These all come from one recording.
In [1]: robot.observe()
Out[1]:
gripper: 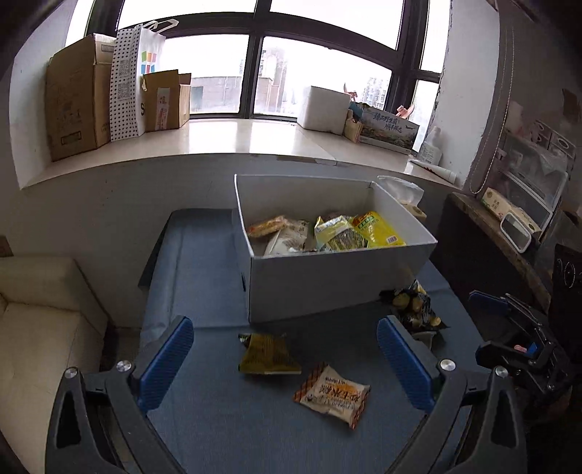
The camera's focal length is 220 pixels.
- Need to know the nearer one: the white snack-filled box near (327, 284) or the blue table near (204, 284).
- the white snack-filled box
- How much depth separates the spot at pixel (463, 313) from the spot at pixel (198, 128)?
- 10.1 inches
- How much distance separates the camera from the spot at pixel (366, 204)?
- 18.1 inches
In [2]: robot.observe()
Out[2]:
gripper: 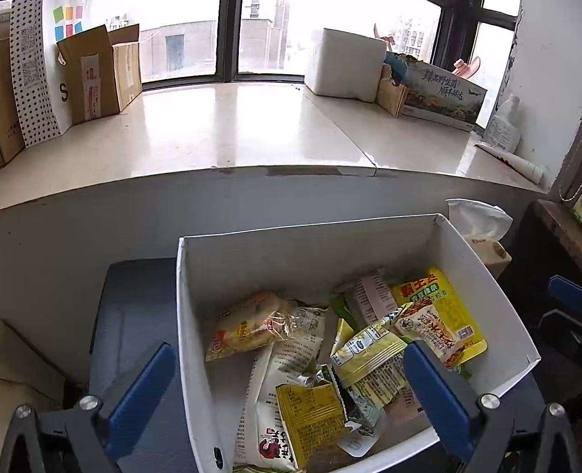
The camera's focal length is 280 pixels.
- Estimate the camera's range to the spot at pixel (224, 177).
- 12.0 inches
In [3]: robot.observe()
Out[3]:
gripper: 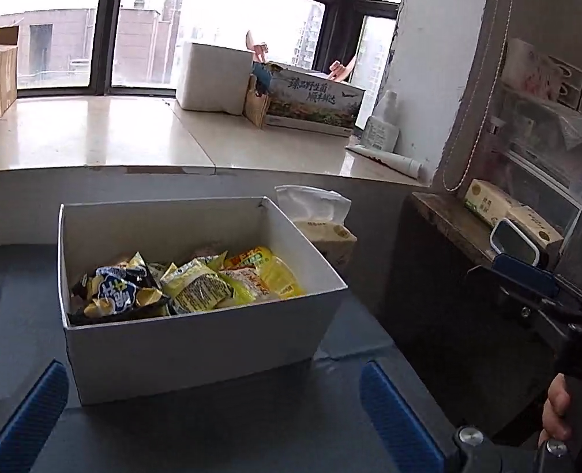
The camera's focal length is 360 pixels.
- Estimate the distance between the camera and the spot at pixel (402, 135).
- 35.5 inches
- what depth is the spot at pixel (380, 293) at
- 38.9 inches
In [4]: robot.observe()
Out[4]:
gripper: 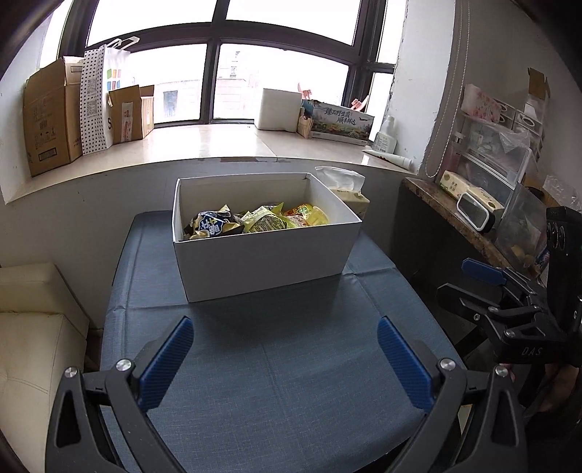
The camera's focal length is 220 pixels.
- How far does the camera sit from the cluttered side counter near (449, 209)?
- 21.4 inches
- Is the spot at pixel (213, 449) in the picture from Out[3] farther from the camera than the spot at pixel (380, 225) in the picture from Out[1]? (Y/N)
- N
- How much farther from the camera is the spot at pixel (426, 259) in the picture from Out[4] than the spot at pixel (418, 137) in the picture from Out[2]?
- 26.9 inches
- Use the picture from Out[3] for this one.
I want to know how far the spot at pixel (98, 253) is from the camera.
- 16.4 inches
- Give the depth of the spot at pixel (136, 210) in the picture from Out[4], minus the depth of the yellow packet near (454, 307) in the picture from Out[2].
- 8.6 inches
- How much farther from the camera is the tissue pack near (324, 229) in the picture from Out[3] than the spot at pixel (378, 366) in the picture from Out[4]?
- 11.5 inches
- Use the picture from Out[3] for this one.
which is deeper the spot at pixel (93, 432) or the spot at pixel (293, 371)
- the spot at pixel (293, 371)
